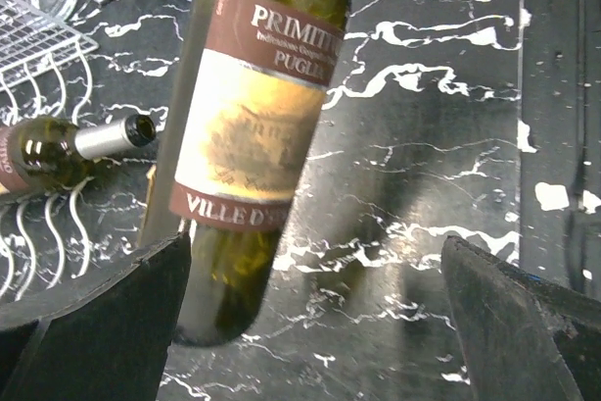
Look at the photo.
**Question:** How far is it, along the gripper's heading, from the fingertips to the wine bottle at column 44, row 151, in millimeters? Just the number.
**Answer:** 193

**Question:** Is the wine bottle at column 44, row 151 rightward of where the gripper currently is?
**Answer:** no

